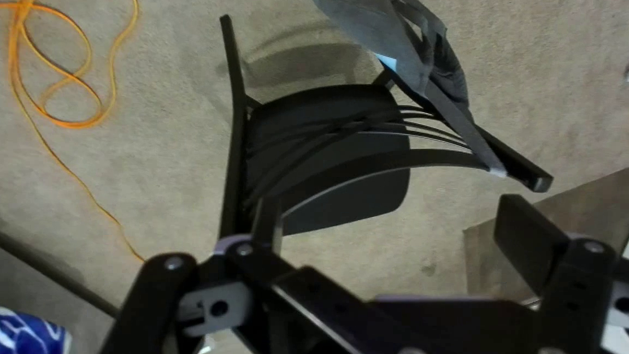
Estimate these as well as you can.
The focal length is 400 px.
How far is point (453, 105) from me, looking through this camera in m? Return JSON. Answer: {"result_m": 0.65}
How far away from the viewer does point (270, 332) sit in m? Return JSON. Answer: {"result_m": 0.10}
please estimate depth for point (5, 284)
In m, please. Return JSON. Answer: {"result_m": 1.33}
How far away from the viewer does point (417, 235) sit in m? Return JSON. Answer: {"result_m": 2.24}
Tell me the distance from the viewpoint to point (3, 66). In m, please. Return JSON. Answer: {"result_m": 1.13}
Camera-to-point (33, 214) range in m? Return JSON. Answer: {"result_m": 1.47}
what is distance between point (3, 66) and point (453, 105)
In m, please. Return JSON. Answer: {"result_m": 1.21}
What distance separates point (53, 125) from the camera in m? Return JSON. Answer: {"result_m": 1.27}
